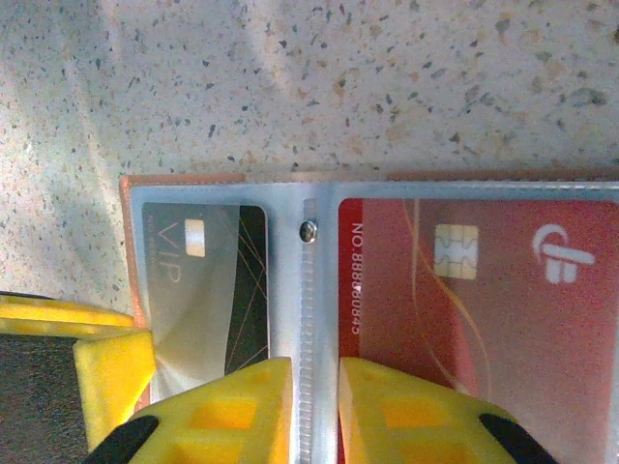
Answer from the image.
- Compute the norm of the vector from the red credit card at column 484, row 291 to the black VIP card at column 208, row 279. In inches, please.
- 2.9 inches
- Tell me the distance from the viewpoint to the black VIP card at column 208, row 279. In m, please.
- 0.111 metres
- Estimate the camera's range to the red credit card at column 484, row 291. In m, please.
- 0.075 metres
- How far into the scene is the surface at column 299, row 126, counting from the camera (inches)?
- 4.1 inches
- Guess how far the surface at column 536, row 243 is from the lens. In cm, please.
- 7.1 centimetres
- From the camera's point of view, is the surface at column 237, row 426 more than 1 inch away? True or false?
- true
